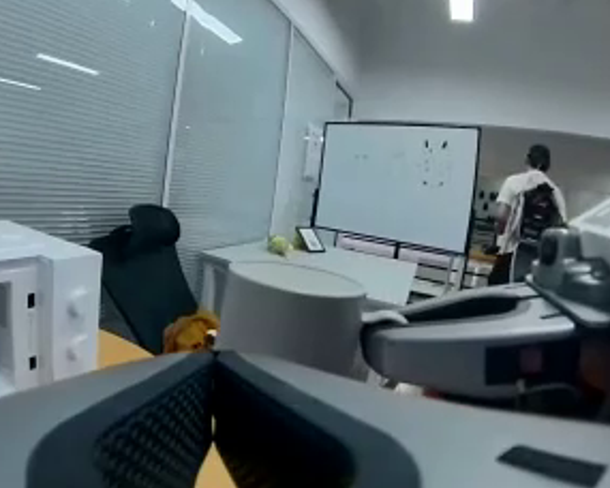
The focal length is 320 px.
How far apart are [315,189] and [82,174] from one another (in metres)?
2.354

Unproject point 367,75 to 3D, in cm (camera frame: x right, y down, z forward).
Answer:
(92.9, -222.0, 412.4)

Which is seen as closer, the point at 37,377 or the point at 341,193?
the point at 37,377

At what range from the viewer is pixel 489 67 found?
3633 mm

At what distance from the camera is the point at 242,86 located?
1706mm

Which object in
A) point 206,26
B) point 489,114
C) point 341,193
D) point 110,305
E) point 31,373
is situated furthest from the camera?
point 489,114

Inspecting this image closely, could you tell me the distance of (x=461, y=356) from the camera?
0.486ft

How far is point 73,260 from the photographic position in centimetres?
38.1

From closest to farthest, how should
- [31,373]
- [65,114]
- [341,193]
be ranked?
[31,373] < [65,114] < [341,193]

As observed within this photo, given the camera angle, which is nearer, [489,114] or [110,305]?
[110,305]

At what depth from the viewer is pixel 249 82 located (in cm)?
175.9

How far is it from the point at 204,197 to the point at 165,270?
1.707ft

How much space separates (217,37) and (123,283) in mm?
1309

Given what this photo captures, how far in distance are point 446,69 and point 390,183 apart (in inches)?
94.92

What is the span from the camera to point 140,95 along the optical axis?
3.446 ft

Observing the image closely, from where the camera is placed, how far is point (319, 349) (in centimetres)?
14.8

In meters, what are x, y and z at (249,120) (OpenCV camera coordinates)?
(-0.311, -0.738, 1.830)

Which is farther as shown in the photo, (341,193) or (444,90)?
(444,90)

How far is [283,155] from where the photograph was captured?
7.674ft

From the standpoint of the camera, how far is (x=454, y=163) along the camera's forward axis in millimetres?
2379

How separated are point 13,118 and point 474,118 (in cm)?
449.5

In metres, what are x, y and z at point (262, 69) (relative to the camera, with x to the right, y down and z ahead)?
(-0.228, -1.105, 1.867)

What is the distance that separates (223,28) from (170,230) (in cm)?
113.5
